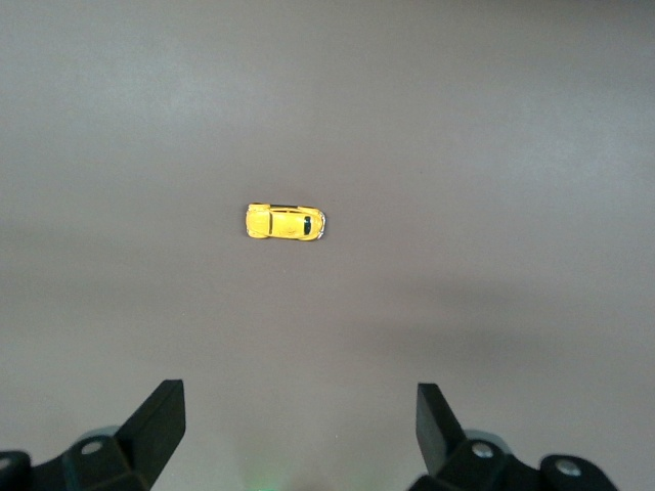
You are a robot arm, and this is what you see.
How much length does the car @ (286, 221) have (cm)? I'd guess 10.8 cm.
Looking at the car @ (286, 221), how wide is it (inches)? I'd say 1.7 in.
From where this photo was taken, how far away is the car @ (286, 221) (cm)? 53.1 cm, roughly.
